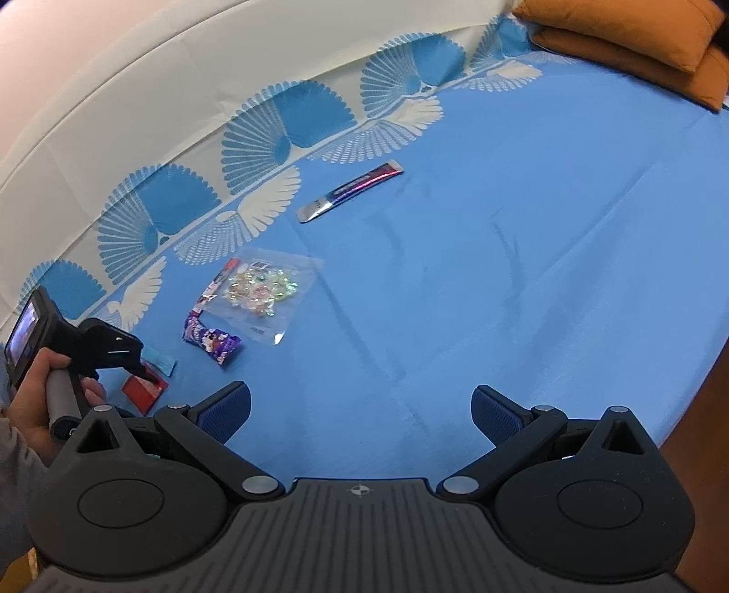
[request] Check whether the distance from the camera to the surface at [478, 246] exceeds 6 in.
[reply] yes
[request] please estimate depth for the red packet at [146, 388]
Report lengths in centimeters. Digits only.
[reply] 36.8
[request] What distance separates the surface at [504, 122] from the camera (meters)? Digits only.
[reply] 0.441
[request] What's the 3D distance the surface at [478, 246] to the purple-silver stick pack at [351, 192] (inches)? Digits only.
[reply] 8.4
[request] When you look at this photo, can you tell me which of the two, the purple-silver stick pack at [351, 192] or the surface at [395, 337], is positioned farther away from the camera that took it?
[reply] purple-silver stick pack at [351, 192]
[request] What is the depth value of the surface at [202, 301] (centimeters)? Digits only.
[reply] 43.7
